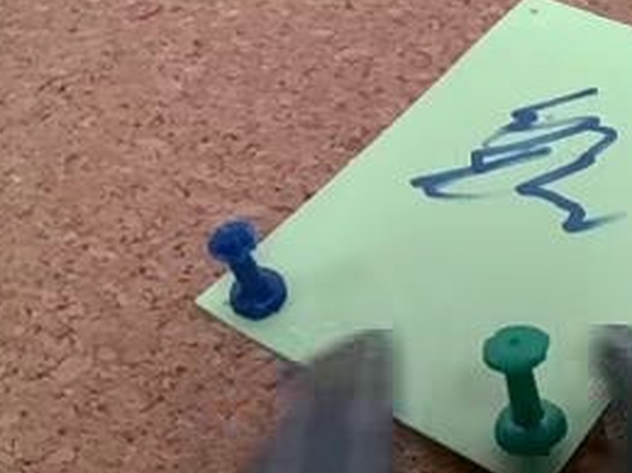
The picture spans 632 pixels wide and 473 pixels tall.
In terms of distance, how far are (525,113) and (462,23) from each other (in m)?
0.025

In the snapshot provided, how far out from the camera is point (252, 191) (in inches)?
5.47

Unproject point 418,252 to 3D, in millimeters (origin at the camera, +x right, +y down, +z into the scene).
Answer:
(14, 2, 125)

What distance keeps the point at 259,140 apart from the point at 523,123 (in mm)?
39

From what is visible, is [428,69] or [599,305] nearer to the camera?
[599,305]

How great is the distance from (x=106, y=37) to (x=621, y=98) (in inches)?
3.42

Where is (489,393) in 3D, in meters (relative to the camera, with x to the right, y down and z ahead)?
(0.020, 0.018, 0.109)

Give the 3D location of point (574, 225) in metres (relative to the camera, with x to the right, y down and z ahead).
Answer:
(0.034, -0.001, 0.124)

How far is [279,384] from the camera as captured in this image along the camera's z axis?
4.54 inches

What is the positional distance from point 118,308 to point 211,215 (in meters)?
0.019

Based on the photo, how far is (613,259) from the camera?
119 mm

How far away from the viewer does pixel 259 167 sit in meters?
0.142

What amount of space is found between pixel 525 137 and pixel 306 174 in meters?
0.032

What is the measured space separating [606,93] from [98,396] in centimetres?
8.3

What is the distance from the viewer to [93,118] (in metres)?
0.156

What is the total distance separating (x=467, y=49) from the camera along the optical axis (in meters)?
0.153

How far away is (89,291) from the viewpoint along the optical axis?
13.1 cm

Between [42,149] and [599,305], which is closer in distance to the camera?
[599,305]

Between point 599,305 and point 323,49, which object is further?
point 323,49

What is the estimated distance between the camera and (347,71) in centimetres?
15.4

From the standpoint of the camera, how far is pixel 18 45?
0.565 feet
